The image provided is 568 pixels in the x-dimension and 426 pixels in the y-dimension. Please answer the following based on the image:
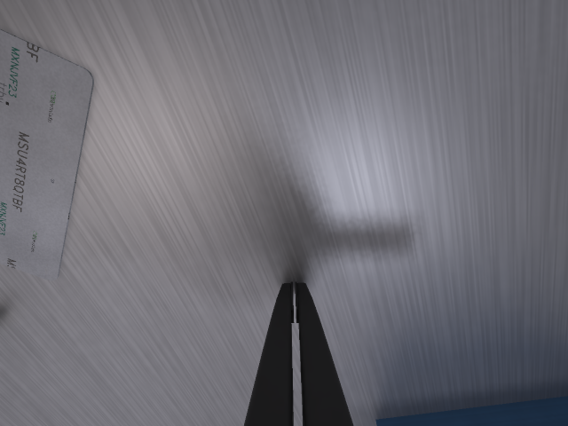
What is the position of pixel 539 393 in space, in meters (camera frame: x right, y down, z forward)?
(0.123, 0.087, 0.148)

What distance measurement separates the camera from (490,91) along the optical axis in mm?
92

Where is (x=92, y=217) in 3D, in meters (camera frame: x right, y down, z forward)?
(-0.070, 0.002, 0.113)

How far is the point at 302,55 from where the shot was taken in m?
0.089

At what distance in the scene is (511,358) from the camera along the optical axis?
0.139m

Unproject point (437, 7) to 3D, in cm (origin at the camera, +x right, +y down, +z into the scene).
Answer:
(4.2, -5.6, 8.3)

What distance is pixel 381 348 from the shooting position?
0.138 metres

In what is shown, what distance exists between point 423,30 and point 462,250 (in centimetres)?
7.7

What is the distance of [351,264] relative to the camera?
0.391 ft

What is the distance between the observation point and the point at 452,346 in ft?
0.448

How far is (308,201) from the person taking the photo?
0.109 meters

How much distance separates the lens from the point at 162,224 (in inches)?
4.49

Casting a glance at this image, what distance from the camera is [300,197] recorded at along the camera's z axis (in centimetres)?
10.8

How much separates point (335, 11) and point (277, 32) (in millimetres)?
17
